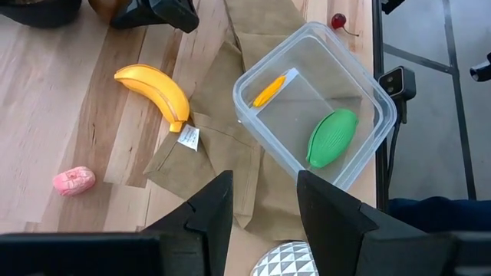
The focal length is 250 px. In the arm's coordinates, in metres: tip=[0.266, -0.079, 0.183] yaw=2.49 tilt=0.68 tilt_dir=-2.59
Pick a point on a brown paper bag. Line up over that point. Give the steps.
Brown paper bag: pixel (222, 153)
Spot straight below the gripper: (209, 201)
Gap right in the picture: about 0.012 m
Gap up in the picture: about 0.054 m
Picture right, in the arm's axes = (cos(yaw), sin(yaw)) = (cos(2.49), sin(2.49)) = (-0.795, 0.606)
Picture up, in the arm's axes = (-sin(yaw), cos(yaw)) = (-0.606, -0.795)
Move = gap right * picture right + gap up * picture up = 0.012 * (-0.795, 0.606) + 0.054 * (-0.606, -0.795) = (-0.042, -0.036) m
Goal = tip + move = (0.266, -0.079) + (-0.042, -0.036) = (0.224, -0.115) m
Distance to move = sqrt((-0.042)^2 + (-0.036)^2) = 0.055 m
Lined up already (within 0.02 m)? 0.055 >= 0.02, so no
